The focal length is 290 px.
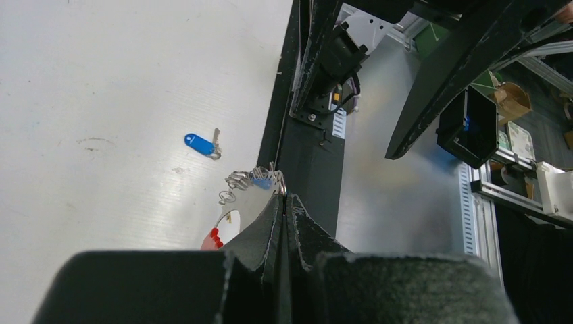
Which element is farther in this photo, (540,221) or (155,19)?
(540,221)

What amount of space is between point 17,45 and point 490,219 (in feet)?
3.206

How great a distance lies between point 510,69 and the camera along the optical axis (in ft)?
9.372

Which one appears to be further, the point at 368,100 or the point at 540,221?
the point at 540,221

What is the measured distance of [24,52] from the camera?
15.76 inches

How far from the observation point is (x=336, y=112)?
606 mm

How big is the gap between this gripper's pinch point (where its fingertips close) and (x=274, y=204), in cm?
2.5

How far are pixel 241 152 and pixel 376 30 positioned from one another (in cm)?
28.9

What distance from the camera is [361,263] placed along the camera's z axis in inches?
1.30

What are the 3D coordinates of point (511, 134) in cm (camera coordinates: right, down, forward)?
(198.7, -27.2, 260.3)

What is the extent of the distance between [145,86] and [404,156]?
0.533 meters

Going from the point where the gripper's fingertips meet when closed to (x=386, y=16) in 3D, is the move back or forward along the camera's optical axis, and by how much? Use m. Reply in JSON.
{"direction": "forward", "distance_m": 0.022}

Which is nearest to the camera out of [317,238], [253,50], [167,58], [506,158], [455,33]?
[317,238]

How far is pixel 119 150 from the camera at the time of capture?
1.355ft

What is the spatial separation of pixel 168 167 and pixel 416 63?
687mm

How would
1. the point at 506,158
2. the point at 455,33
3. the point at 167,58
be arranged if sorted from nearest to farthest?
1. the point at 455,33
2. the point at 167,58
3. the point at 506,158

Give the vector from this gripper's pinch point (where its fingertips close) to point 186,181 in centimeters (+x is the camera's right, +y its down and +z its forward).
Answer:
(-15.4, 0.7, 29.0)

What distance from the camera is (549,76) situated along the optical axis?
274.4cm

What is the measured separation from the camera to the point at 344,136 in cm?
59.6

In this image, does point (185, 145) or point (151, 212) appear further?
point (185, 145)

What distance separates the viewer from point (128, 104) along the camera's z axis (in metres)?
0.437

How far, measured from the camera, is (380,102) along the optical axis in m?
0.675

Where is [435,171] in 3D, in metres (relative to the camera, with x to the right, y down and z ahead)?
(0.342, 0.016, 0.686)

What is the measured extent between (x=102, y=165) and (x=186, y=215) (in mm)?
132

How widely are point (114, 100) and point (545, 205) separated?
1.056 meters

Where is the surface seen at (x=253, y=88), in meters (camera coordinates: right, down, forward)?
(-0.068, -0.140, 0.538)

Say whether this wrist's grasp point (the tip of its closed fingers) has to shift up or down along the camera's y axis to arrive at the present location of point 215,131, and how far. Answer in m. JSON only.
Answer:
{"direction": "up", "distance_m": 0.074}
